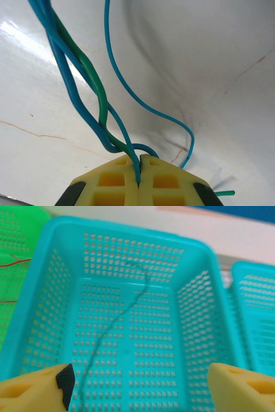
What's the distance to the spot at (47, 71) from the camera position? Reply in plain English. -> 88 millimeters or so.
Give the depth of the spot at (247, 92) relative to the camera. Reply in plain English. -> Estimated at 95 millimeters.
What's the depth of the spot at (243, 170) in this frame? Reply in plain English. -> It's roughly 128 millimeters from the lens.
